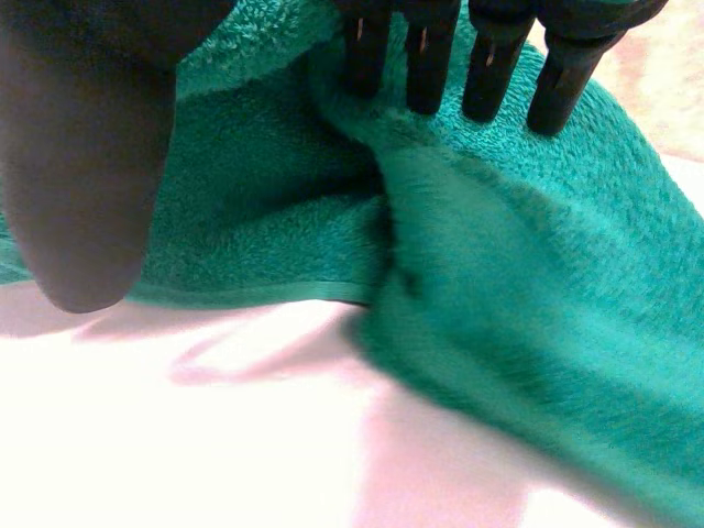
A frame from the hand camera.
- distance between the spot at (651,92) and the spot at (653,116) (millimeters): 27
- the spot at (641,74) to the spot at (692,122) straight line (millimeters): 81
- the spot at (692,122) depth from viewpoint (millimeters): 498
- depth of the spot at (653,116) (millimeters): 520
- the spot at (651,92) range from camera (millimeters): 514
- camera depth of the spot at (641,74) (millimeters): 515
